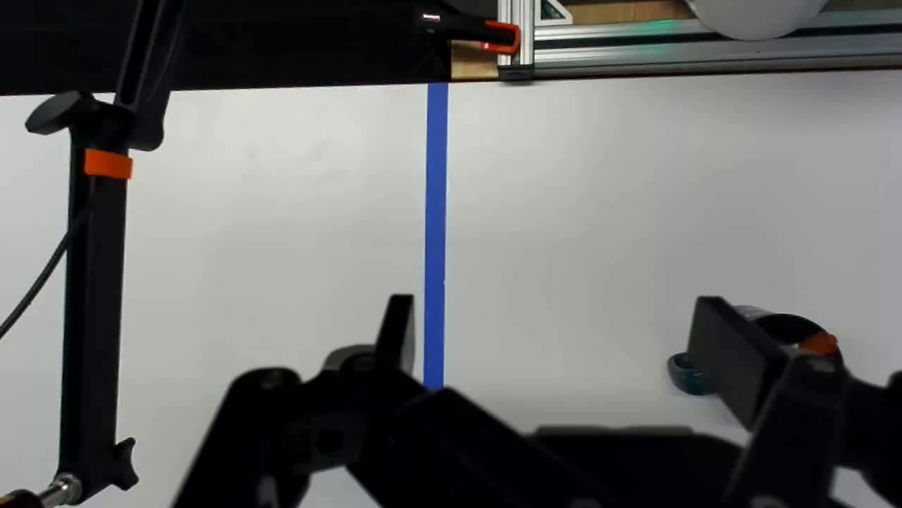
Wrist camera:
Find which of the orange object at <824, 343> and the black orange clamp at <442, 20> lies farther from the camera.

The black orange clamp.

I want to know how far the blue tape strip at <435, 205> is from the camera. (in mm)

587 millimeters.

